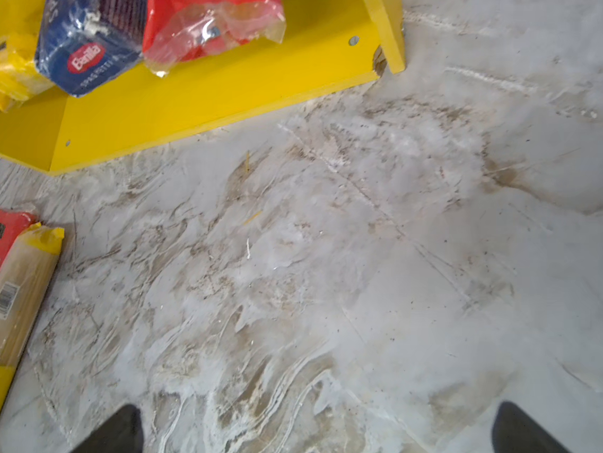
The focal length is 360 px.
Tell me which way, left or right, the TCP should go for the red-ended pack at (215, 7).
left
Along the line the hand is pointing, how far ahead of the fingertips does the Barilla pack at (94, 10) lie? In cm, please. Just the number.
15.5
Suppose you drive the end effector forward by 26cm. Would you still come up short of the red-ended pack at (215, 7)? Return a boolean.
false
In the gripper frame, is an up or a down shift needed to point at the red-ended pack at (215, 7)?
up
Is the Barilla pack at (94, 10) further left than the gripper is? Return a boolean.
true
